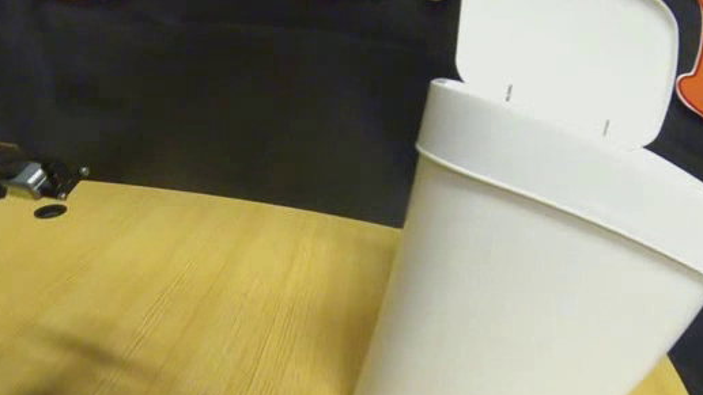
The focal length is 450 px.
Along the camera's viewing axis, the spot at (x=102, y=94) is twenty-two inches out.
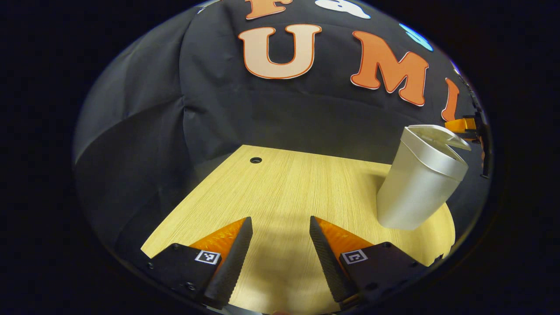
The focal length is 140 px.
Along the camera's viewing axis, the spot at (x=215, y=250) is three inches out.
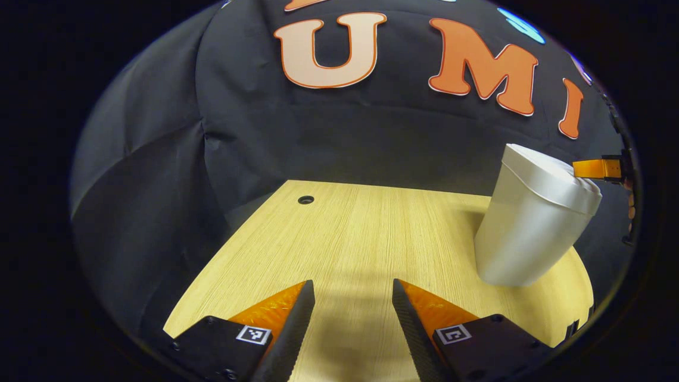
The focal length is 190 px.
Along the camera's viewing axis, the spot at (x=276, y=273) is fifteen inches out.
